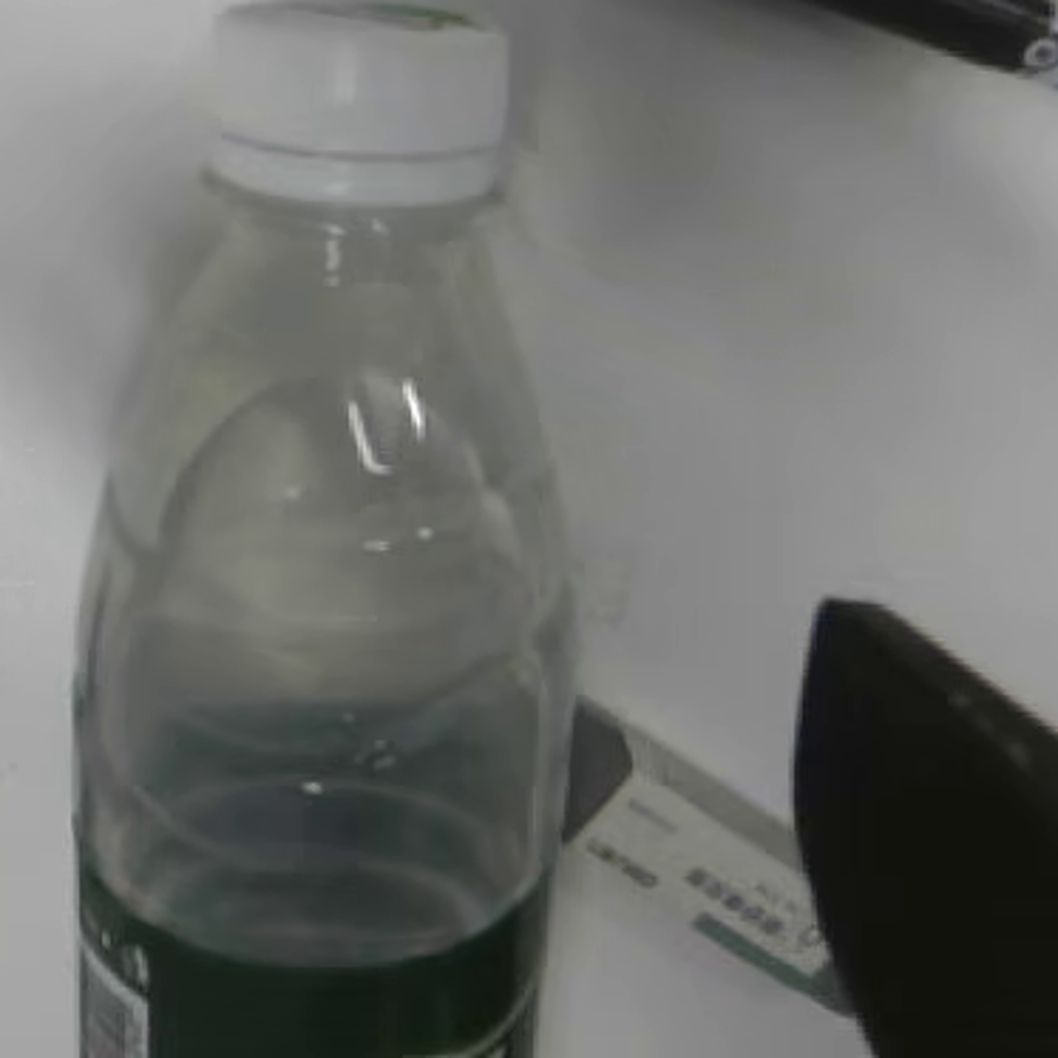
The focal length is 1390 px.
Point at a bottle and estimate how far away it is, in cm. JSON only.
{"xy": [234, 866], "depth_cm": 16.2}
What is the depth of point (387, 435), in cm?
19.6
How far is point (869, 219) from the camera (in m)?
0.190
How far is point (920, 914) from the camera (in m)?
0.097
